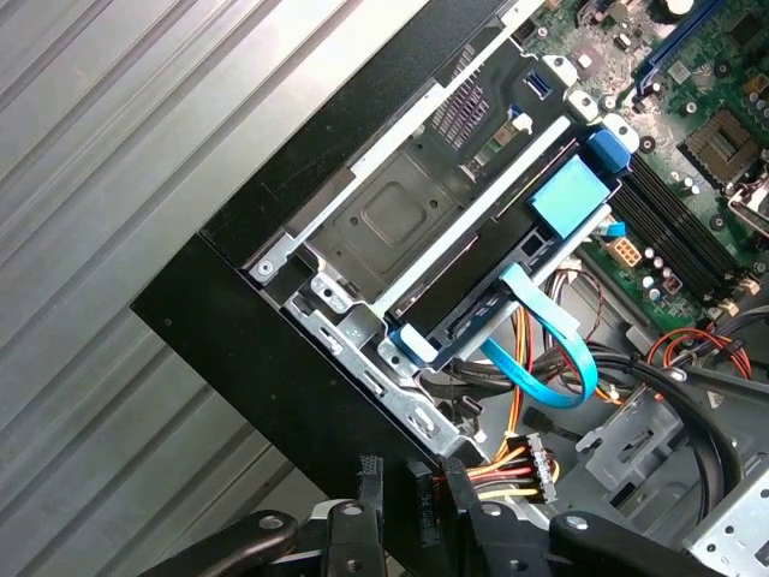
[INFO] the processor chip at pixel 722,147 width (real): 4 cm.
[INFO] the processor chip at pixel 722,147 z-depth: 33 cm.
